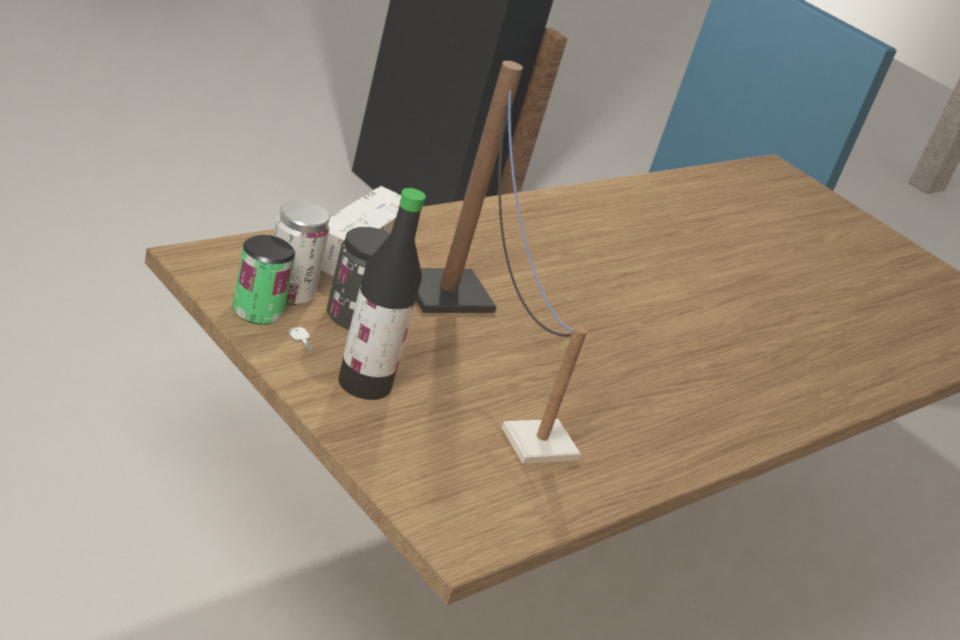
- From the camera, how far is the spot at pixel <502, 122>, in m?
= 1.82
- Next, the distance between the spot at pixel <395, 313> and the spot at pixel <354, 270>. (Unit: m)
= 0.17
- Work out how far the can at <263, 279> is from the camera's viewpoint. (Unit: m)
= 1.75
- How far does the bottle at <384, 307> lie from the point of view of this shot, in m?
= 1.64
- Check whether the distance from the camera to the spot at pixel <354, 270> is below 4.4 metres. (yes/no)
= Yes.
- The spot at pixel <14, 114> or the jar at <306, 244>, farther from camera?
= spot at pixel <14, 114>
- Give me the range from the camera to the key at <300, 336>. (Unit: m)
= 1.79
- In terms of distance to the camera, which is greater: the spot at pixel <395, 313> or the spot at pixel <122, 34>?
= spot at pixel <122, 34>
